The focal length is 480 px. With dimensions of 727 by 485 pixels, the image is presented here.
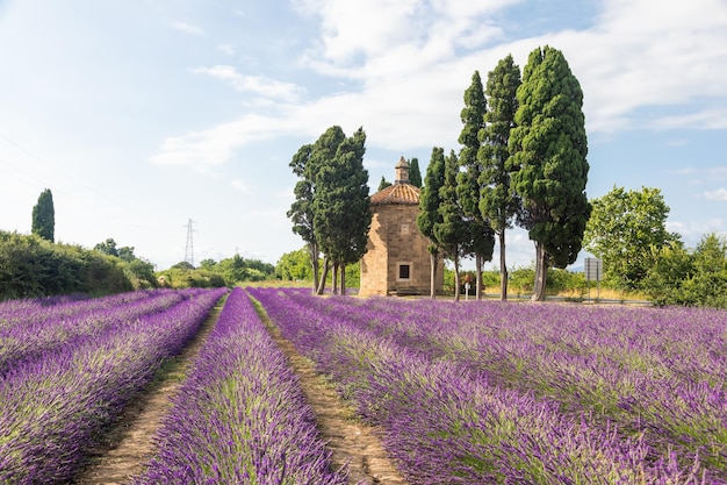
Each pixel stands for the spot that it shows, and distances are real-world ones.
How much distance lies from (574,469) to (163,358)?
7061 millimetres

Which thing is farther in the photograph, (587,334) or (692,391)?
(587,334)

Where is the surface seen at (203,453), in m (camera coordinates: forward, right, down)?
(2.76, -0.92, 1.21)

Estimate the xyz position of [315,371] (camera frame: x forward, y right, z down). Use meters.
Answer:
(7.50, -0.75, 2.01)

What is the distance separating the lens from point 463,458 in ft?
9.29

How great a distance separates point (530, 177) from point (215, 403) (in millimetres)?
17109

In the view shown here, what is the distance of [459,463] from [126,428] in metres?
3.62

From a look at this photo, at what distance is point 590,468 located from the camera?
2135 mm

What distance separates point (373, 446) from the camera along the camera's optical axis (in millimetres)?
4270

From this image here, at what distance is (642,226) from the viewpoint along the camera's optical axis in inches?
1158

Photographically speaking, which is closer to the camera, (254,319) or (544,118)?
(254,319)

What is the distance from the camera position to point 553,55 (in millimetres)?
19250

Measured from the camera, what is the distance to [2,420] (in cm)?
310

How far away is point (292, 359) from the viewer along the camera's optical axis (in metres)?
8.83

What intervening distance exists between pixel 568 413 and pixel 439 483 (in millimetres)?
1410

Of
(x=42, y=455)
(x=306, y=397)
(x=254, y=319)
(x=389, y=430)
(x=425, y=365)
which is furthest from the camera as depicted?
(x=254, y=319)

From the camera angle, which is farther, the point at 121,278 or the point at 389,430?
the point at 121,278

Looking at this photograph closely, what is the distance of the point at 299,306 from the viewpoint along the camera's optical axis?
15.2 m

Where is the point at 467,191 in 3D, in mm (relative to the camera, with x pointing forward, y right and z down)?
(22016, 4762, -2341)

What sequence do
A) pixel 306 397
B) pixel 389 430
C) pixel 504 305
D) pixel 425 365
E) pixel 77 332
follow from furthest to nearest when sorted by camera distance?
pixel 504 305, pixel 77 332, pixel 306 397, pixel 425 365, pixel 389 430

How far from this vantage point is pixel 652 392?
337 cm

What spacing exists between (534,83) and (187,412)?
19367 millimetres

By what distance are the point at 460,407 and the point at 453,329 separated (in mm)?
4665
